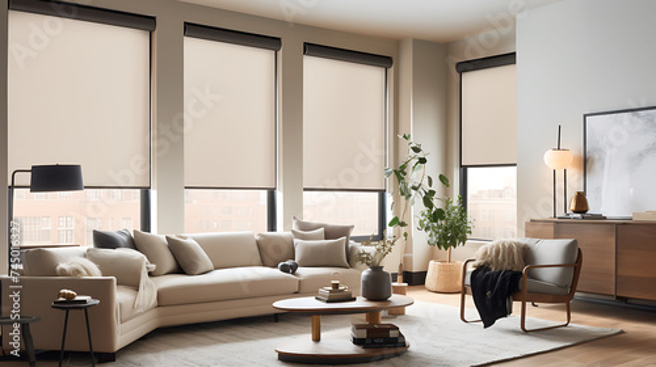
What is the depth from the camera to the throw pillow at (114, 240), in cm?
580.9
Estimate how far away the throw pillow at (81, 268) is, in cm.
497.7
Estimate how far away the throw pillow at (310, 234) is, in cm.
716.8
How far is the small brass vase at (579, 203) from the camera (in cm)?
684.4
